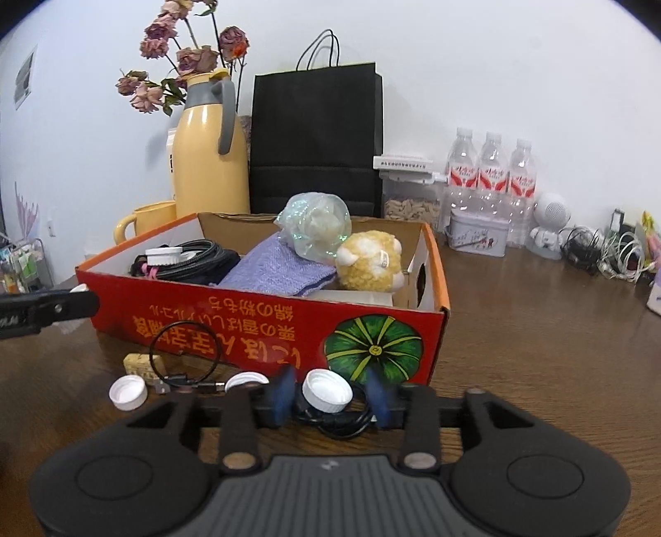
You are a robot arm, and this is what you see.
If I'm looking through this camera, how far away is the point at (110, 170)? 31.6 inches from the camera.
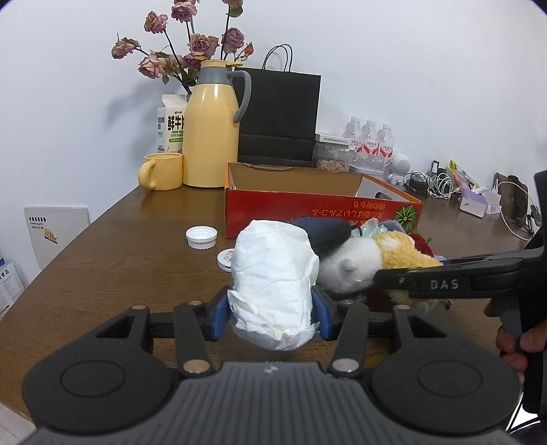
If I'm looking through this camera, how far away is the point at (197, 164)? 22.2 inches from the camera.
